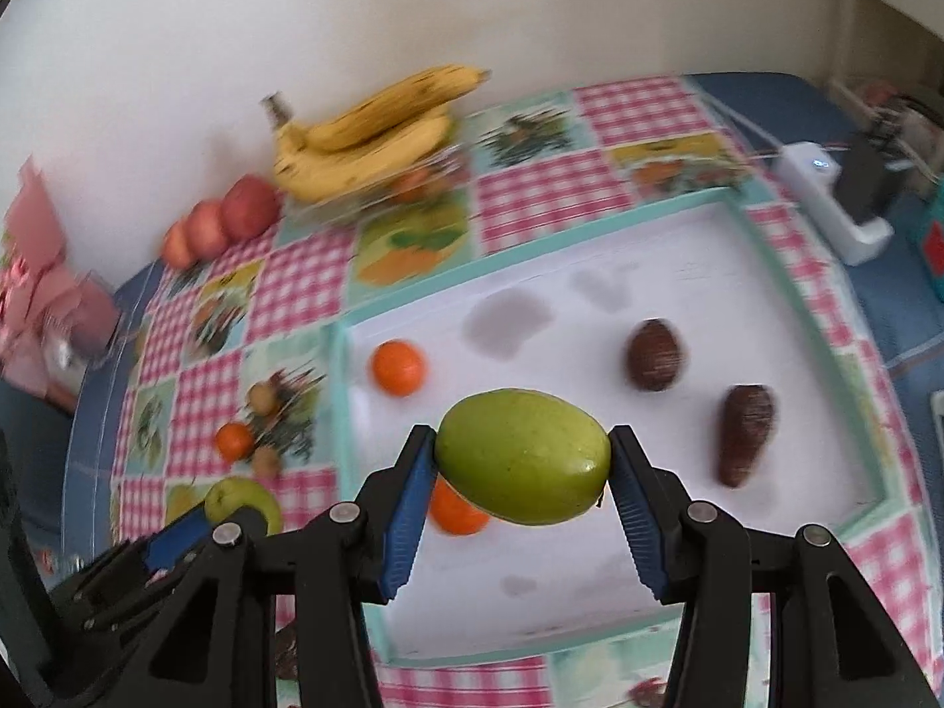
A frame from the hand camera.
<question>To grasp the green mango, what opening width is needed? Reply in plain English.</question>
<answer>A gripper closing on the green mango needs an opening of about 1.9 inches.</answer>
